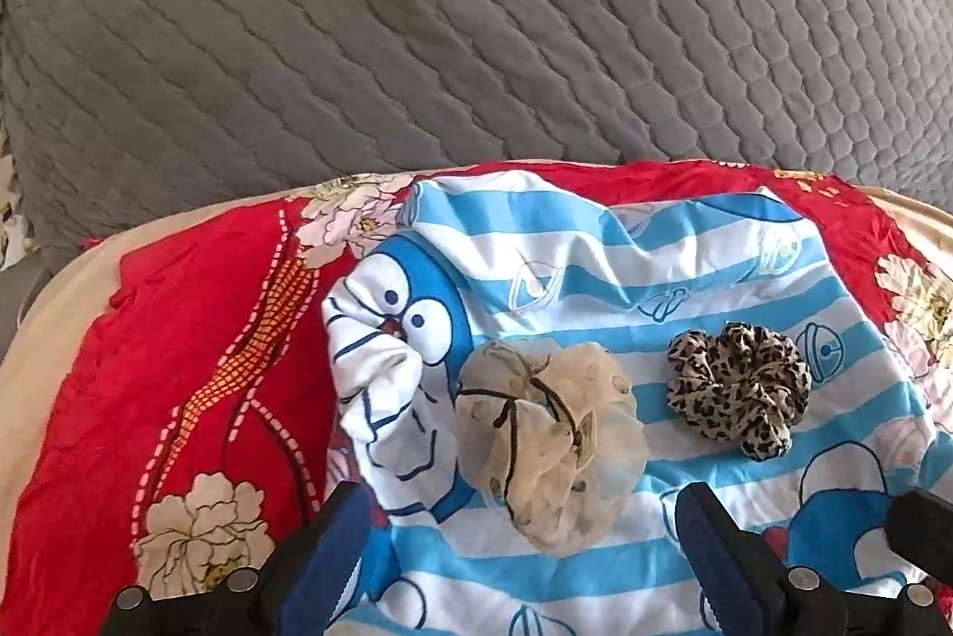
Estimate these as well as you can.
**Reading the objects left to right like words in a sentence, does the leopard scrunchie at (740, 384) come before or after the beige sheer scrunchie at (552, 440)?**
After.

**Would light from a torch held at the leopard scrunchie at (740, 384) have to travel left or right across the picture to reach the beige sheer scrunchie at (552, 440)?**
Left.

